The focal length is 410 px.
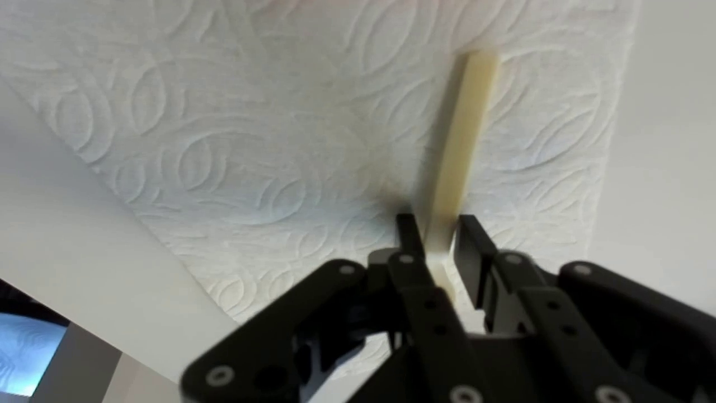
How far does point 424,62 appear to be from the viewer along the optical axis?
117 mm

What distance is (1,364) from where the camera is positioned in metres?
0.844

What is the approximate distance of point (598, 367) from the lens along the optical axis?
0.076 m

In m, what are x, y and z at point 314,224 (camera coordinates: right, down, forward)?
(-0.019, 0.008, 0.165)

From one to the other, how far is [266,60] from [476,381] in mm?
96

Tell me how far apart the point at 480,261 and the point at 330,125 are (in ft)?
0.222

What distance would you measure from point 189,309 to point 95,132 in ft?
0.361

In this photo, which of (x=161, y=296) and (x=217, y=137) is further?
(x=161, y=296)

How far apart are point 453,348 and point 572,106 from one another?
0.295 feet

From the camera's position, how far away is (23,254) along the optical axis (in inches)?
6.88

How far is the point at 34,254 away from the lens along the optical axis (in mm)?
175

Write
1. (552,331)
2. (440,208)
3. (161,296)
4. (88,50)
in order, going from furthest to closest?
1. (161,296)
2. (440,208)
3. (88,50)
4. (552,331)

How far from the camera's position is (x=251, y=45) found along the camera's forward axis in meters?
0.112

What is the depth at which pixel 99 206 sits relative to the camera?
156 mm

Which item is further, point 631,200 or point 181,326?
point 181,326

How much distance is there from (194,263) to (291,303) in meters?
0.095

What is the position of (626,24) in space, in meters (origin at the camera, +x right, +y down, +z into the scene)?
(0.072, -0.049, 0.112)

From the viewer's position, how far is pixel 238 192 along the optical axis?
15.2cm

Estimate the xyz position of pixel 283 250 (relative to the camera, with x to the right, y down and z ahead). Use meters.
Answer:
(-0.034, 0.020, 0.177)

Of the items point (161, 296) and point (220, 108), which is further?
point (161, 296)

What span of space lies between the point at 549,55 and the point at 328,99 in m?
0.065

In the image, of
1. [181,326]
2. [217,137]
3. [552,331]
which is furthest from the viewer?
[181,326]

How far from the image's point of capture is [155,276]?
7.42 inches
